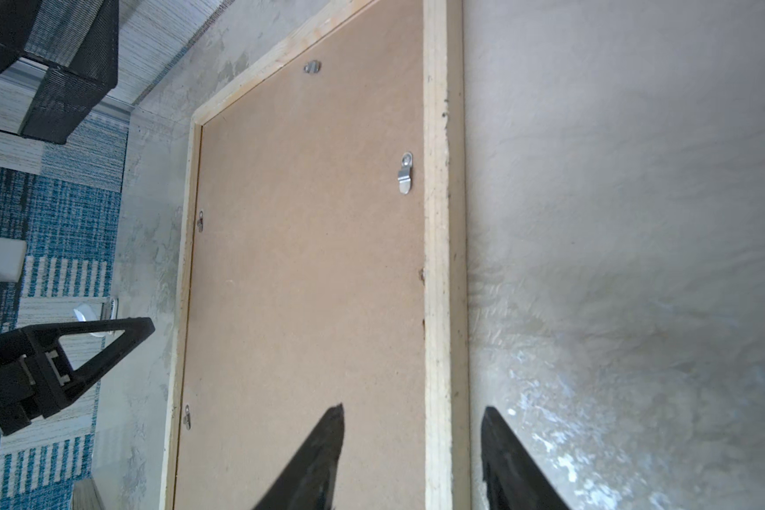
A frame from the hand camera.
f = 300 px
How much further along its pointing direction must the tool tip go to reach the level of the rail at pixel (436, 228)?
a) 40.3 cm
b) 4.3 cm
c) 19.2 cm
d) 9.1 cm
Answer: d) 9.1 cm
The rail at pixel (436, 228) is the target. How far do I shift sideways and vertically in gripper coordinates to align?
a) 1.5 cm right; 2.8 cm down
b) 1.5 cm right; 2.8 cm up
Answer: b) 1.5 cm right; 2.8 cm up
